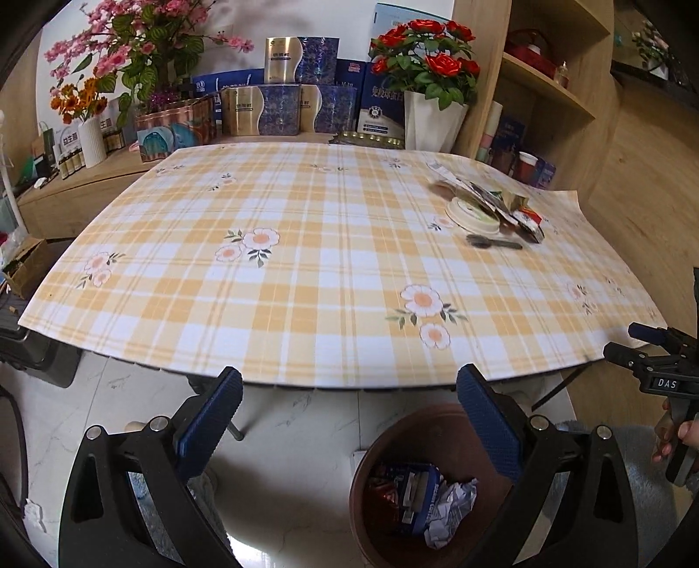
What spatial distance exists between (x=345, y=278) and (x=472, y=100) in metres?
0.671

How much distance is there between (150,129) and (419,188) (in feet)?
2.322

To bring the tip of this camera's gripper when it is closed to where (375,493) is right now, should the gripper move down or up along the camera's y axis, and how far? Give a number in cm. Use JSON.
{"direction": "down", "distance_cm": 27.9}

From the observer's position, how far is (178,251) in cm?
24.3

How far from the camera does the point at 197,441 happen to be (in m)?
0.064

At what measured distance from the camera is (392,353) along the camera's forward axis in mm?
193

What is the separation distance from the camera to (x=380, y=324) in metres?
0.212

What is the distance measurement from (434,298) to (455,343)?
5.0 cm

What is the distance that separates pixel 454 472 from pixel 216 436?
49.2 centimetres

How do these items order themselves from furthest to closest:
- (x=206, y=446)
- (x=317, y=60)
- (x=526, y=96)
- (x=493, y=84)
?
(x=526, y=96)
(x=317, y=60)
(x=493, y=84)
(x=206, y=446)

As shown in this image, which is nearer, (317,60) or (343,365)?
(343,365)

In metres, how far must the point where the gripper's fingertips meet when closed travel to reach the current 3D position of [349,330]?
0.073

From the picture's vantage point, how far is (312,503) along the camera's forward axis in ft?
1.510

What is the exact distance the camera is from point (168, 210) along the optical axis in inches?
11.75

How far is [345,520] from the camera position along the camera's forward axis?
437 mm

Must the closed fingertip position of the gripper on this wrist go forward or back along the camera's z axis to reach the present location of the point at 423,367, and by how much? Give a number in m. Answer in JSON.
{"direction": "forward", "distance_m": 0.056}

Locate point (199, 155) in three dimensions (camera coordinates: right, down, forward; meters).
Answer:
(-0.320, -0.291, 0.463)

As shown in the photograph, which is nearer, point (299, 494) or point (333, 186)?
point (333, 186)

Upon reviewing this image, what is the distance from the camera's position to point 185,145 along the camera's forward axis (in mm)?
543

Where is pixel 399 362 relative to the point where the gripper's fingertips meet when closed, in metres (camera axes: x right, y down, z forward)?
(0.038, 0.018, 0.058)

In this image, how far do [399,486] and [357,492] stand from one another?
17.3cm

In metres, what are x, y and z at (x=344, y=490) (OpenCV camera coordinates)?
(-0.008, 0.455, 0.491)

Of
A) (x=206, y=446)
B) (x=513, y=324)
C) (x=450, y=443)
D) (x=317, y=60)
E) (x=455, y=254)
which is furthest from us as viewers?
(x=317, y=60)

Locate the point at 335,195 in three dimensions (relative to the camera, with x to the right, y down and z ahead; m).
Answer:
(-0.017, -0.134, 0.362)

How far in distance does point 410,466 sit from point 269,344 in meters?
0.373

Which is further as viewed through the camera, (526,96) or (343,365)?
(526,96)

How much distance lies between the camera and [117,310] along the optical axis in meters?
0.179
